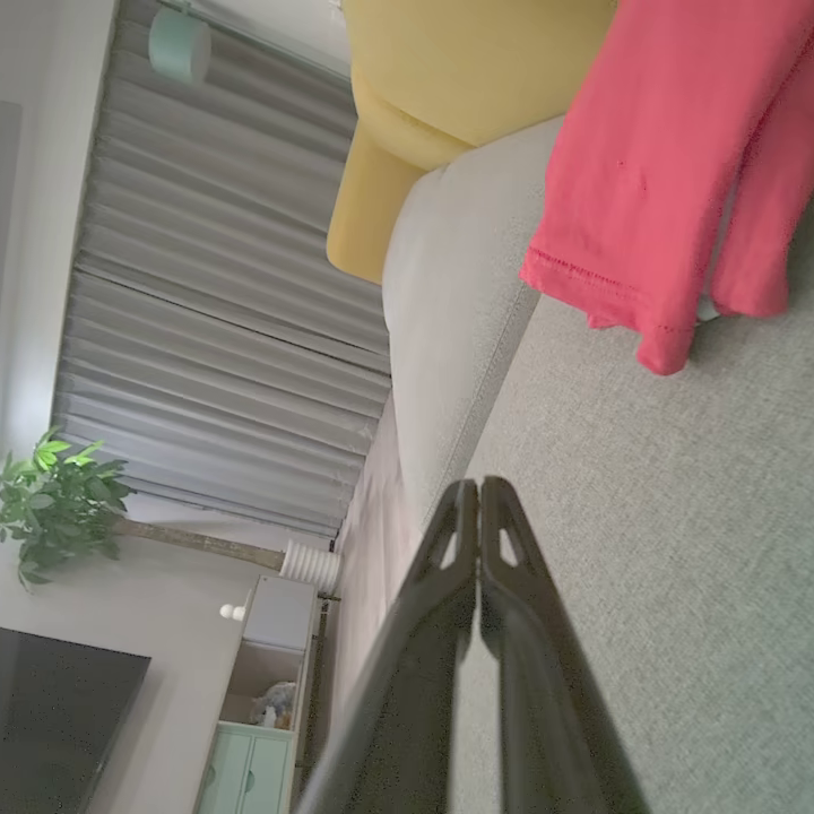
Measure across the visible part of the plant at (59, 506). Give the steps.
Actual size ≈ 71.2 cm
Edge pixels: (37, 442), (77, 556)
Apparent size = sqrt((77 - 37)^2 + (556 - 442)^2) = 121 px
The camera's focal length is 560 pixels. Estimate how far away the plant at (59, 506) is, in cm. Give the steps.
Distance = focal length * actual size / apparent size = 560 * 71.2 / 121 = 329.5 cm
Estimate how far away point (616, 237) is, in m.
0.229
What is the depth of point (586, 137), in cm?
24.0
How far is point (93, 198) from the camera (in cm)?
322.1
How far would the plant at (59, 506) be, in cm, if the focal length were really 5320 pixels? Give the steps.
Distance = focal length * actual size / apparent size = 5320 * 71.2 / 121 = 3130.4 cm
